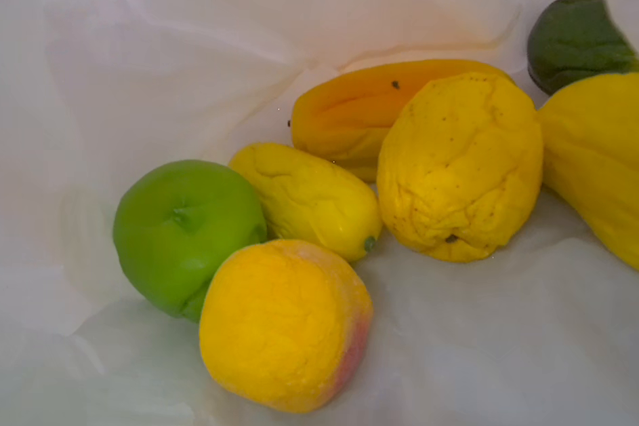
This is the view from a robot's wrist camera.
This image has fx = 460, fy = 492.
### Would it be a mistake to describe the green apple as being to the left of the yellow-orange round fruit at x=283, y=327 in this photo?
no

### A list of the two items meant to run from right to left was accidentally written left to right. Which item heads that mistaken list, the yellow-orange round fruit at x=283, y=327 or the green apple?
the green apple

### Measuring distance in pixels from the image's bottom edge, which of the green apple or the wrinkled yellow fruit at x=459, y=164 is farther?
the wrinkled yellow fruit

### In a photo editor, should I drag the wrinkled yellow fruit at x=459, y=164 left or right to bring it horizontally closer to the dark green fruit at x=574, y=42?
right

